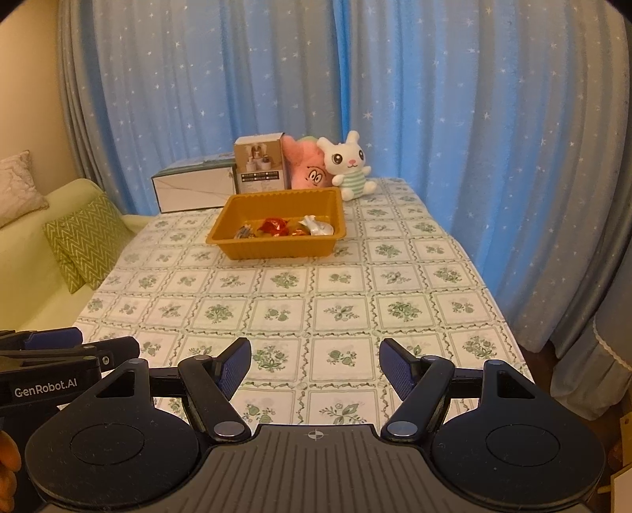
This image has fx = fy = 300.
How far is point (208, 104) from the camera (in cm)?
97.1
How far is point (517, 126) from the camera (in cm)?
73.1
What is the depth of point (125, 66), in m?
0.929
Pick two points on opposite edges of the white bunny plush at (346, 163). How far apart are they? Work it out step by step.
Physical size ≈ 15.7 cm
Opposite edges: (339, 143), (358, 197)
Size in pixels = √((358 − 339)² + (197 − 143)²) = 57 px
